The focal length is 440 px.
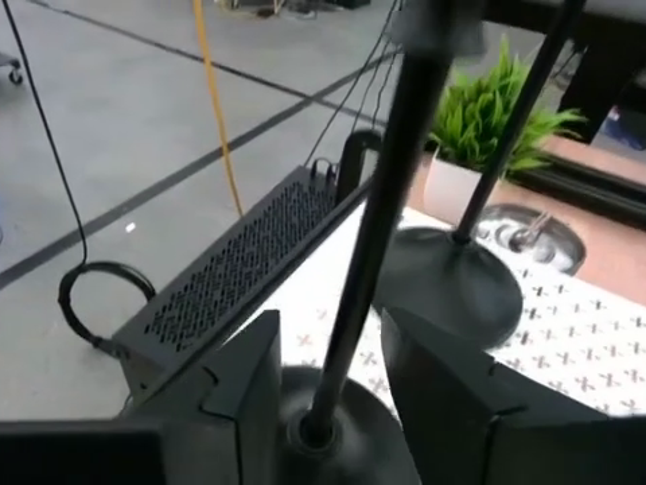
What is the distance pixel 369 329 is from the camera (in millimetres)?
175

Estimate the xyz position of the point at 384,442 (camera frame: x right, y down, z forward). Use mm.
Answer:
(17, 58, 127)

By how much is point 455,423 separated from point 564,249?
291 millimetres

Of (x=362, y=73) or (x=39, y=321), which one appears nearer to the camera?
(x=39, y=321)

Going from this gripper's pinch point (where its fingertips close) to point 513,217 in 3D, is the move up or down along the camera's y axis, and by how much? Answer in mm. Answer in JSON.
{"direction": "up", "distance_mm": 39}

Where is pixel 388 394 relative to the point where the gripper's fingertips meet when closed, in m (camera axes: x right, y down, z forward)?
(0.022, 0.033, 0.045)

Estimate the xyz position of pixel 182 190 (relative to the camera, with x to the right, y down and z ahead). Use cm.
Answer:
(-61.6, -22.6, 185.8)

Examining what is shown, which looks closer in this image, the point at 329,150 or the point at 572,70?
the point at 572,70

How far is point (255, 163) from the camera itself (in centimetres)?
210.6

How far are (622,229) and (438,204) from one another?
218 millimetres

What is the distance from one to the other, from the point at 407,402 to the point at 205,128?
2386mm

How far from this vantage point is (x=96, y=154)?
1988mm

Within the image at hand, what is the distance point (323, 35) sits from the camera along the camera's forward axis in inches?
146.26

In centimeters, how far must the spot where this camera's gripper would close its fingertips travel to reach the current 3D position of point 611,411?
12.2

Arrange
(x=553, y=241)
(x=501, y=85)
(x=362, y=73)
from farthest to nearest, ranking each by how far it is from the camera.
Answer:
(x=362, y=73)
(x=501, y=85)
(x=553, y=241)

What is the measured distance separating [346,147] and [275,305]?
400 millimetres

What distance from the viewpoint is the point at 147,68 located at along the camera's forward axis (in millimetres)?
2800

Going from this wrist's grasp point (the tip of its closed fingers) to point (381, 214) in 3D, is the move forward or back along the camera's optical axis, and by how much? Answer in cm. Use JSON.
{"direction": "back", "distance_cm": 4.8}

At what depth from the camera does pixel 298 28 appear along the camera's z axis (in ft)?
12.492

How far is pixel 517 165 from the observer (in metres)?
0.398

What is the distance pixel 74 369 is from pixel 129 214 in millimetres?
711

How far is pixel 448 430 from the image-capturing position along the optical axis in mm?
73

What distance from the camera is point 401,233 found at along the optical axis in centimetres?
20.7

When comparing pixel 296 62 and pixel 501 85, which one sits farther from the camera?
pixel 296 62

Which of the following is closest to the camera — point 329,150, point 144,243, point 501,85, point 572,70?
point 501,85

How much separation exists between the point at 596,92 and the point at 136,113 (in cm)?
219.9

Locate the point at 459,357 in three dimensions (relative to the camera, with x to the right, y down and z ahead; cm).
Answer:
(2.3, 2.0, 7.7)
